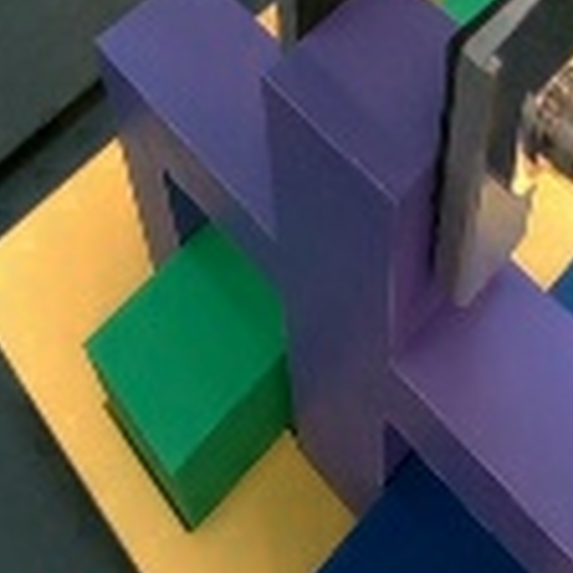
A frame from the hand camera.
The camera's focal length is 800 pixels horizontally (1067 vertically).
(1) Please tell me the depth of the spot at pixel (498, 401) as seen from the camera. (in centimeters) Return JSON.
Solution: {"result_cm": 14.1}
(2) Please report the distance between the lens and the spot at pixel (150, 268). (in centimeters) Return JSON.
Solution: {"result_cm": 24.4}
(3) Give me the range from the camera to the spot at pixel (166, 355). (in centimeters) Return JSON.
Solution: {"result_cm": 19.7}
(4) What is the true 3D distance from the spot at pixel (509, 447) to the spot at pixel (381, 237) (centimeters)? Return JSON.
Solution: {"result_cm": 3.7}
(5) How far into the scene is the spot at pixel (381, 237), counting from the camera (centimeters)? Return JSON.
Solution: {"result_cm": 12.7}
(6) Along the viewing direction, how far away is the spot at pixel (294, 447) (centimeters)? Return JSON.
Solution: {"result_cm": 21.4}
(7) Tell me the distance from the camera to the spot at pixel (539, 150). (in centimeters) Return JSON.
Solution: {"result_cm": 11.3}
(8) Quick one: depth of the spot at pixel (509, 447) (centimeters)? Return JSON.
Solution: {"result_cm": 13.7}
